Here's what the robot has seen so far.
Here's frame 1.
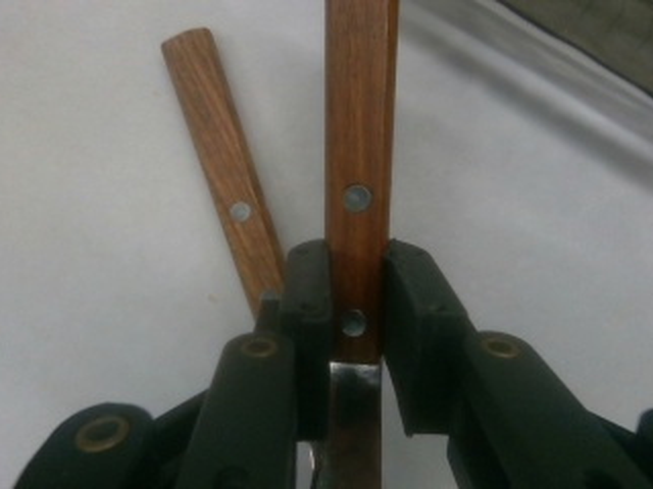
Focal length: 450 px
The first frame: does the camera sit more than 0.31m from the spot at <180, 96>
No

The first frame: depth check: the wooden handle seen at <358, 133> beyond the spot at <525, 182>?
No

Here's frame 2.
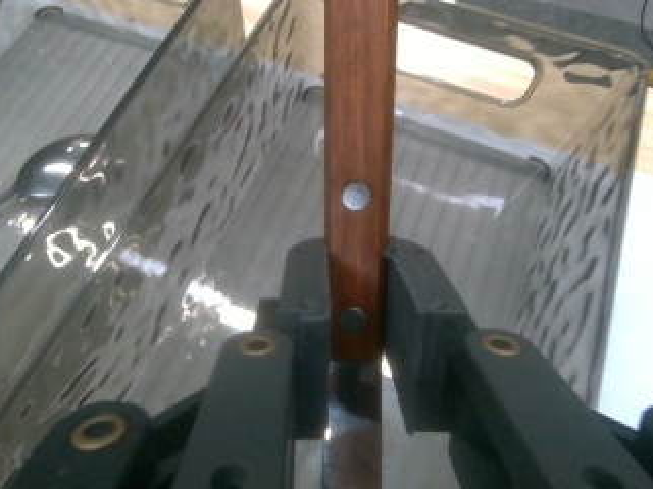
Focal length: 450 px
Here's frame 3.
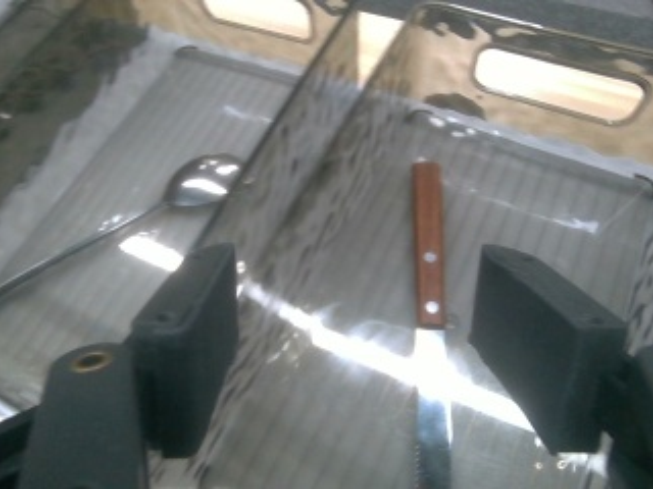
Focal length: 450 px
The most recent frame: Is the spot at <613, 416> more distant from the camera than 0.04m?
Yes

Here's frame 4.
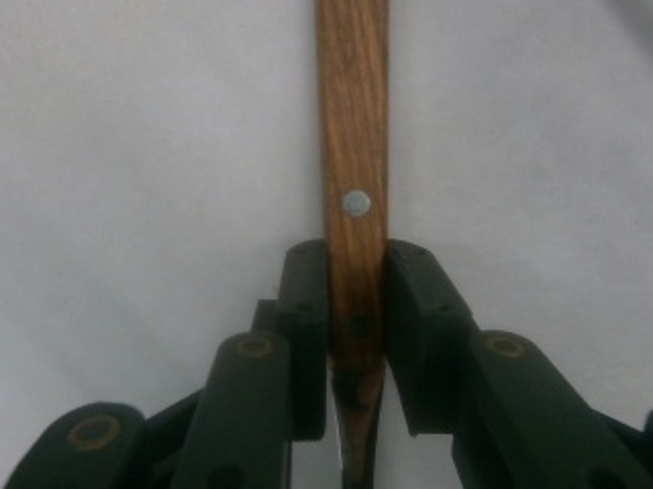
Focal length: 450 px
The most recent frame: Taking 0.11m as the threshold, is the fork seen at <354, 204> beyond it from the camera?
No

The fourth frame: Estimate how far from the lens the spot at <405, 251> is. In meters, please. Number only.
0.087

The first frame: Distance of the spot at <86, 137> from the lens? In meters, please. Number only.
0.146

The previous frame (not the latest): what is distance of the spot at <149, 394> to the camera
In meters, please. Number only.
0.067

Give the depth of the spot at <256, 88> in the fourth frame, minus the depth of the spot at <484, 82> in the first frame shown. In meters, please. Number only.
-0.037

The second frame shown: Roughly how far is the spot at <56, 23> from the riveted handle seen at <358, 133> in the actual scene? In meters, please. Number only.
0.297

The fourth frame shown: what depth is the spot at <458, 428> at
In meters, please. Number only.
0.071

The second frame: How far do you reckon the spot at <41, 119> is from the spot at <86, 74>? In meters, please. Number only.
0.039

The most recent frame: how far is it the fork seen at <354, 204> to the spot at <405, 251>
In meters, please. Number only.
0.014

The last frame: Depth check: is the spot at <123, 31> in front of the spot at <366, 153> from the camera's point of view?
No

